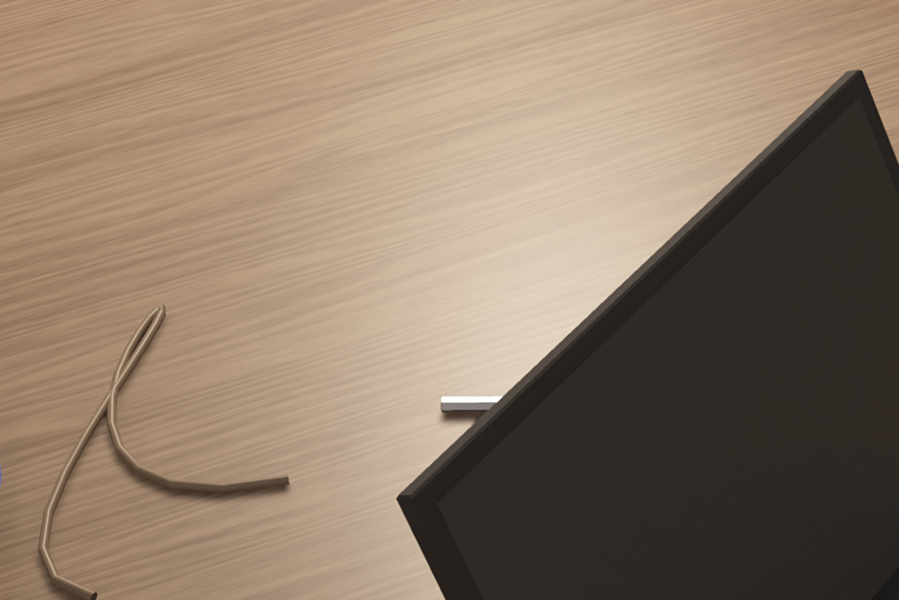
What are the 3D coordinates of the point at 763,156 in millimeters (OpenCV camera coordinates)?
(128, -58, 1091)

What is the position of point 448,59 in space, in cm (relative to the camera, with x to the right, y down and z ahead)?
(-0.1, -13.6, 151.4)

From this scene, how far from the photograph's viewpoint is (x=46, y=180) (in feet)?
4.73

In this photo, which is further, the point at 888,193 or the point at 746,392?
the point at 888,193

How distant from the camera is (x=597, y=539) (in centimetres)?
100.4

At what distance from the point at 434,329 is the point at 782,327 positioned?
27.1 centimetres

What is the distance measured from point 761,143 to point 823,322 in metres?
0.33

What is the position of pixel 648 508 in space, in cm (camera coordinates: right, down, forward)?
(7.6, 8.0, 102.5)

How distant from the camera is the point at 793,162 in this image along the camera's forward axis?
3.605ft

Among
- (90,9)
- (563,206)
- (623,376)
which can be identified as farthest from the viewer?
(90,9)

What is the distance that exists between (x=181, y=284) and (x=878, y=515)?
0.41 metres

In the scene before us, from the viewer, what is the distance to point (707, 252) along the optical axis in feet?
3.47

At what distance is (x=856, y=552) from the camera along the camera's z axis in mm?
1116

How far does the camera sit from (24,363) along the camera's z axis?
51.85 inches

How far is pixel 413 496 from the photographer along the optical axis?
93.8 cm

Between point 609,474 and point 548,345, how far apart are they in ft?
0.97

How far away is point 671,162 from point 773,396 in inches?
14.00

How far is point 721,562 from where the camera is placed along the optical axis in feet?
3.46

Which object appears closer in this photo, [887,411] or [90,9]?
[887,411]

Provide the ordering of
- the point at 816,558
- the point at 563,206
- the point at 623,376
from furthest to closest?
1. the point at 563,206
2. the point at 816,558
3. the point at 623,376

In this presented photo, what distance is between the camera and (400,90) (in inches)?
58.71

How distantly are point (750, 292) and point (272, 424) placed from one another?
289 mm
